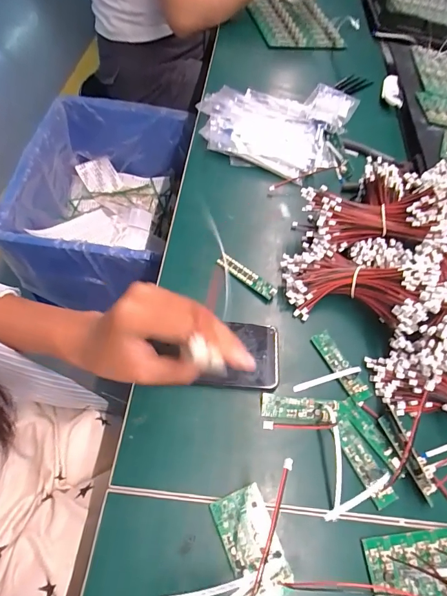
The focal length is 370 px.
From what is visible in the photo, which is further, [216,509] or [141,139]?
[141,139]

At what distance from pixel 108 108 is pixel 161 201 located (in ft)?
0.708

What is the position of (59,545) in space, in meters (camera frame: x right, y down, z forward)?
(-0.164, 0.249, 0.366)

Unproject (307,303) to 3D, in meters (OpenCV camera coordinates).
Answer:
(0.096, 0.006, 0.414)

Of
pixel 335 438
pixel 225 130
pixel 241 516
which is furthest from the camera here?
pixel 225 130

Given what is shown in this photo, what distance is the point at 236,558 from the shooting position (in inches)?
11.51

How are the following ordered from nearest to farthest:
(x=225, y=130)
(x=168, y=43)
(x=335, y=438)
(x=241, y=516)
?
(x=241, y=516) < (x=335, y=438) < (x=225, y=130) < (x=168, y=43)

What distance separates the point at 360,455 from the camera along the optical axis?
344 mm

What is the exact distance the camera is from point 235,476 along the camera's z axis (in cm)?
32.6

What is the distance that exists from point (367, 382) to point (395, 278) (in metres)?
0.114

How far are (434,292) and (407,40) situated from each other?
628 mm

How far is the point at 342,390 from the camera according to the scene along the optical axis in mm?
375

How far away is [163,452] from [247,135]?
434 millimetres

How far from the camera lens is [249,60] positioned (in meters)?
0.741

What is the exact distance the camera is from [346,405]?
1.201 feet

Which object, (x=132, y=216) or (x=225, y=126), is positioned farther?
(x=132, y=216)

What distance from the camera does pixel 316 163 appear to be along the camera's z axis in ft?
1.737

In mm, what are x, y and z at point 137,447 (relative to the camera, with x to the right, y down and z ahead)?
(-78, 137, 333)

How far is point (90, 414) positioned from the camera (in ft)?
1.593

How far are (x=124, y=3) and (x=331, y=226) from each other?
27.01 inches

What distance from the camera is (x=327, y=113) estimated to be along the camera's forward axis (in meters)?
0.569

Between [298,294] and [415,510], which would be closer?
[415,510]

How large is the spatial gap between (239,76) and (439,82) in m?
0.389
